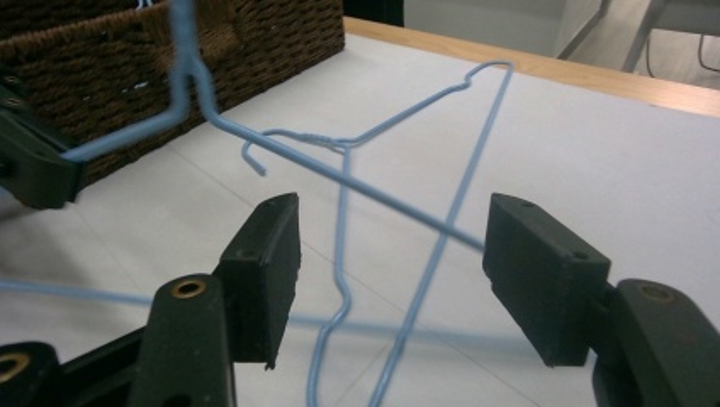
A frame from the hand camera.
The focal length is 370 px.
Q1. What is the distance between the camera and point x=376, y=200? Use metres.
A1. Around 0.270 metres

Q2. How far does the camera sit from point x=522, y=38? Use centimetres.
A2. Around 165.0 centimetres

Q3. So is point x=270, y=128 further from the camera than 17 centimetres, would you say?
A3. Yep

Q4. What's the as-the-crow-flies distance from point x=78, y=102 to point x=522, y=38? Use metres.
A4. Around 1.790 metres

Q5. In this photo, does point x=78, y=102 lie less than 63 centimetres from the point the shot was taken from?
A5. Yep

